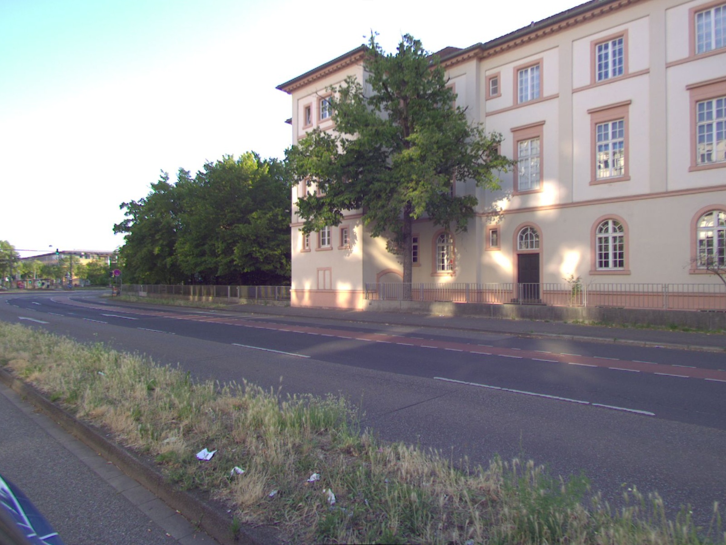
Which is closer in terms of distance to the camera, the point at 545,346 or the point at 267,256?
the point at 545,346

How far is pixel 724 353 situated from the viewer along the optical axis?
33.0 ft

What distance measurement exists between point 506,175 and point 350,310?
33.2 ft

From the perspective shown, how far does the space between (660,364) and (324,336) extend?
8.32 metres

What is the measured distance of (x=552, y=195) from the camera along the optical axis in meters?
20.4

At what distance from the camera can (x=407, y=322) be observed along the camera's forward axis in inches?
691

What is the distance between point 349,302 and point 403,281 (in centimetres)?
354

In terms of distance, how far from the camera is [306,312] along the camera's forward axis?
23640 millimetres

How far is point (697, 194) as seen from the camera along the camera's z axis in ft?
54.6

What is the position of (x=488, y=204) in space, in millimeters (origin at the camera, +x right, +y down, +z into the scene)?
(6322, -3303, 22579)

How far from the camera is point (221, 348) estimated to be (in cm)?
1047

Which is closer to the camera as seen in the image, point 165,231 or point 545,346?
point 545,346

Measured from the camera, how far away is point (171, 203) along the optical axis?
36.9 metres

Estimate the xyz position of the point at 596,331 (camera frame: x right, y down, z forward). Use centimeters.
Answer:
(711, 174, 1363)

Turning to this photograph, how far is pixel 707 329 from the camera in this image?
513 inches

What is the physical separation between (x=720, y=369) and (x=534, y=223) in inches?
533

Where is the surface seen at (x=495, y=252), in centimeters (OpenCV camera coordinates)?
(654, -96, 2227)

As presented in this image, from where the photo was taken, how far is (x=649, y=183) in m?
17.8

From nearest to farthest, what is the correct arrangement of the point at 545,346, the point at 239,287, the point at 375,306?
the point at 545,346
the point at 375,306
the point at 239,287

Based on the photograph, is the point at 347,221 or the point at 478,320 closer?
the point at 478,320

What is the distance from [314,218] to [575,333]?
11871mm

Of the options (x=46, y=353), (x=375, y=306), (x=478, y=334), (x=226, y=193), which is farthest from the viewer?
(x=226, y=193)

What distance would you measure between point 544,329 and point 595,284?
19.8 feet
